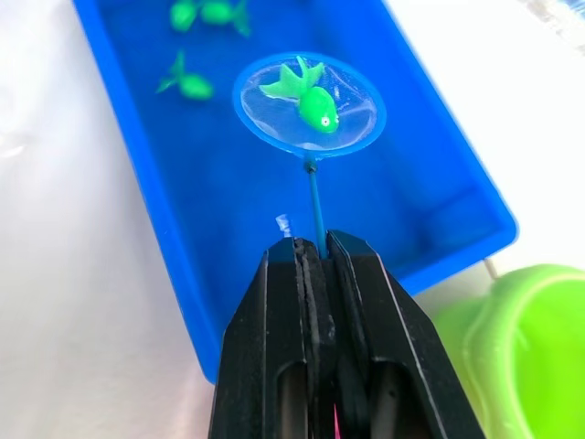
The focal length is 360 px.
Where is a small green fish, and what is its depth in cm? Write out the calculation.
Pixel: (196, 87)
Opposite edges: (170, 72), (211, 97)
Apparent size = sqrt((211 - 170)**2 + (97 - 72)**2) = 48 px
Real size ~ 3.4 cm
Distance from the camera = focal length * real size / apparent size = 360 * 3.4 / 48 = 25.5 cm
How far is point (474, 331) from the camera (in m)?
0.17
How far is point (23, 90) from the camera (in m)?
0.24
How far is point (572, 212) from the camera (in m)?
0.32
